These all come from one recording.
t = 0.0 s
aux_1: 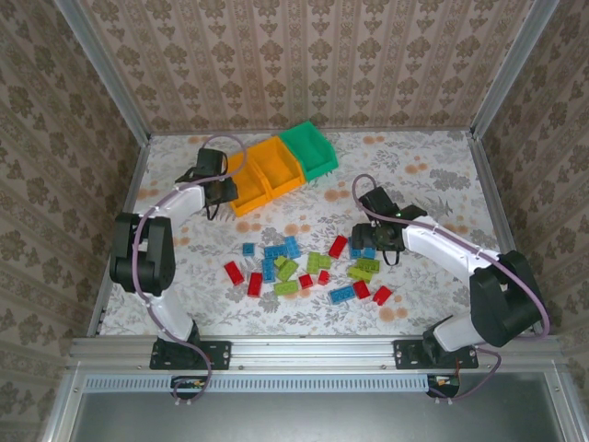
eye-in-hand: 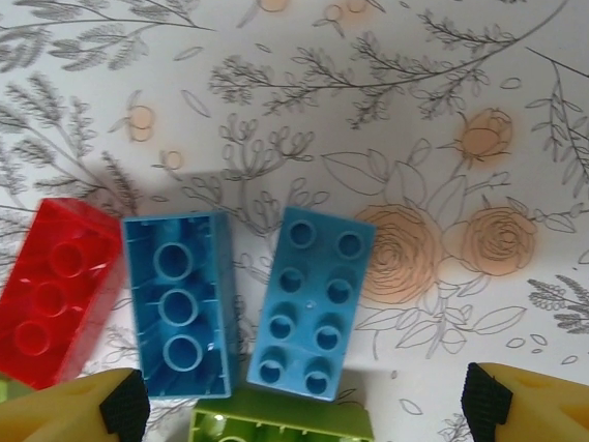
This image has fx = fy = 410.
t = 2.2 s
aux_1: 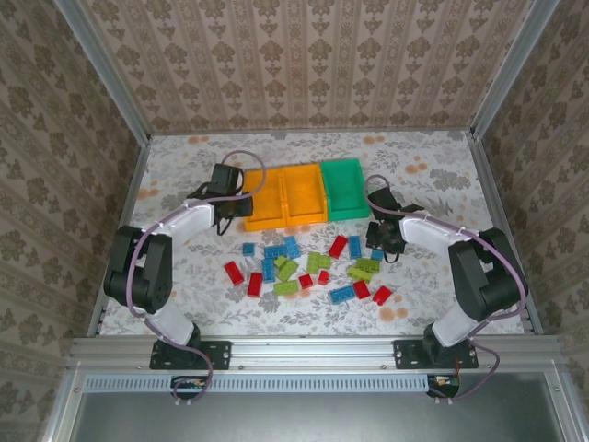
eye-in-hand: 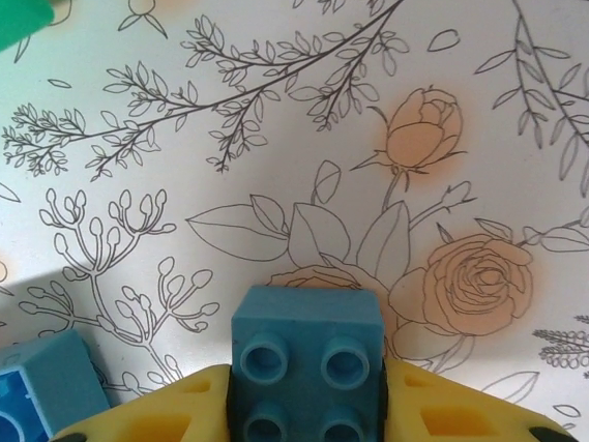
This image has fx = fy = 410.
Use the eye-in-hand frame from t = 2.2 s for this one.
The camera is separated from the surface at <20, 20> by 0.093 m.
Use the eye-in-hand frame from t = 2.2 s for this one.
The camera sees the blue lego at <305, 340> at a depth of 0.082 m.
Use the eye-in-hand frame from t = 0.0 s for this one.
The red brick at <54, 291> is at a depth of 0.146 m.
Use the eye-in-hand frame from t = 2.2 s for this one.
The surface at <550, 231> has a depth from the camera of 0.093 m.
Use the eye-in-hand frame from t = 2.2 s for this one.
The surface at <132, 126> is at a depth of 0.099 m.
